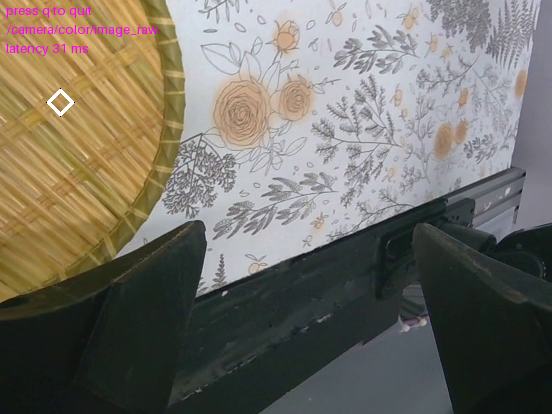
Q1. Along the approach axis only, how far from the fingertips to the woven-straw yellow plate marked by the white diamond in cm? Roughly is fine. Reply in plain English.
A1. Along the tool axis, the woven-straw yellow plate marked by the white diamond sits beyond the tool tip by 4 centimeters.

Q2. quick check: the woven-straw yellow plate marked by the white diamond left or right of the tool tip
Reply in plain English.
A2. The woven-straw yellow plate marked by the white diamond is positioned to the gripper's left.

